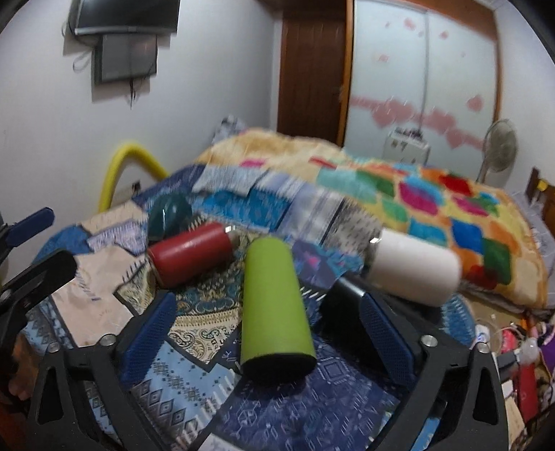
Say which is nearer to the lens: the white cup @ (414, 273) or the patchwork bed cover @ (158, 383).
The patchwork bed cover, I think.
Checking: how far is pixel (258, 128) from my camera right now?
Looks like 251.5 centimetres.
How far away does the black cup @ (340, 300) sit from the point where this was shot?
20.7 centimetres.
Tell me the distance between the camera and the green cup @ (275, 303).
It's roughly 19.1 centimetres from the lens.
Depth-wise, pixel (111, 264) or pixel (333, 212): which comes first?
Closer: pixel (111, 264)
How far back from the lens is pixel (242, 396)?
It's 15.8 centimetres away.
Range to pixel (170, 76)?
That's 114.1 centimetres.
